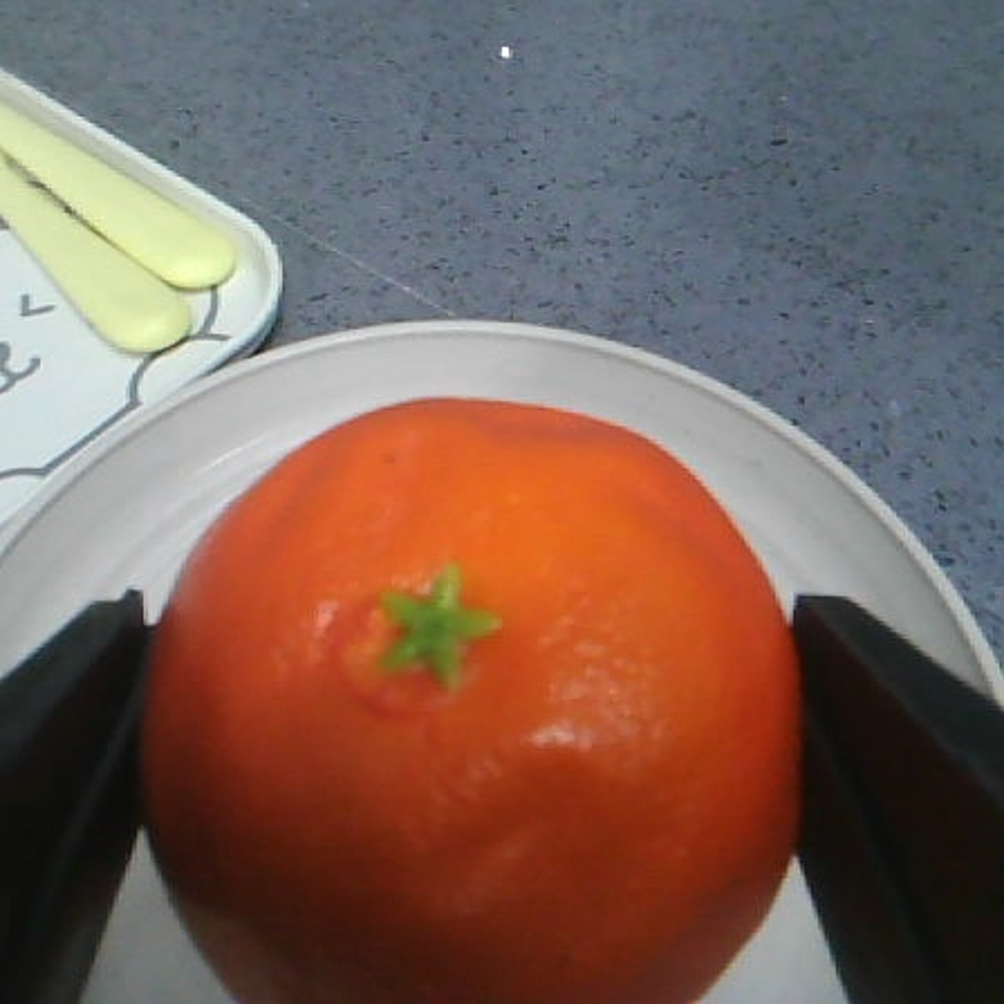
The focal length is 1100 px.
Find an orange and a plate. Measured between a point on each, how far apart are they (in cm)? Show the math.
Orange: pixel (473, 722), depth ≈ 8.4 cm
Plate: pixel (115, 523), depth ≈ 22.7 cm
Difference across the image ≈ 7.3 cm
Depth difference = 22.7 - 8.4 = 14.3 cm
Distance = √(difference across the image² + depth difference²) = √(7.3² + 14.3²) = 16.1 cm
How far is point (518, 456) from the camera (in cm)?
10.2
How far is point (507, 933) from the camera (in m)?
0.081
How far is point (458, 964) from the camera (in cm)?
8.1
